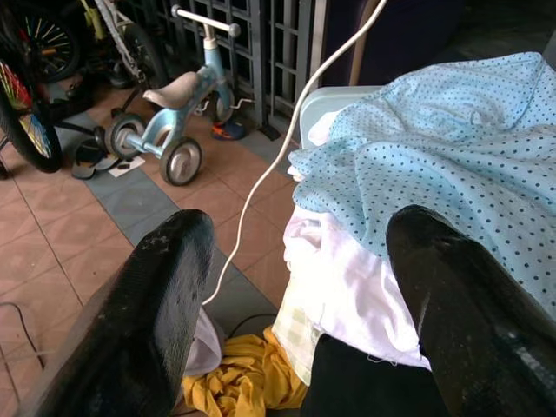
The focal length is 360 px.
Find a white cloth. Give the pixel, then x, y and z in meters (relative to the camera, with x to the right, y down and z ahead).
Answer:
(347, 287), at (0.040, 0.048, 0.207)

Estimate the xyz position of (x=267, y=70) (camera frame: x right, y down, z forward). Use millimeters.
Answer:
(-51, -493, 1258)

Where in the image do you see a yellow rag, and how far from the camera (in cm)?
[239,382], 73.2 cm

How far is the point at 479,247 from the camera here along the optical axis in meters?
0.07

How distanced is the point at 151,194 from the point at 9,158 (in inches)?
22.86

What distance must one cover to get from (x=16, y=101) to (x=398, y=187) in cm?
133.0

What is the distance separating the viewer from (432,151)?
23.5cm

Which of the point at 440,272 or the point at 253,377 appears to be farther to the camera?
the point at 253,377

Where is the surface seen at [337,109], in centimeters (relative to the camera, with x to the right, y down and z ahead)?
(6.8, -11.8, 42.0)

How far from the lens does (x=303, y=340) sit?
0.30 metres

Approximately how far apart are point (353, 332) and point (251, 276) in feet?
2.52

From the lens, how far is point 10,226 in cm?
105.7

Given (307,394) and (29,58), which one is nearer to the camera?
(307,394)

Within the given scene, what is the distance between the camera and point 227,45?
130.1 centimetres

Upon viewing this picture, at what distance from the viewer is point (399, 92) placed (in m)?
0.39

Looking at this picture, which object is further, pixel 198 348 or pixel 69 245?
pixel 69 245

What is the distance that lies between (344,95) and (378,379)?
0.31m

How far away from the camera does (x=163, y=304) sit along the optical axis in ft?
0.20

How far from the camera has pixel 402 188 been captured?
222 millimetres
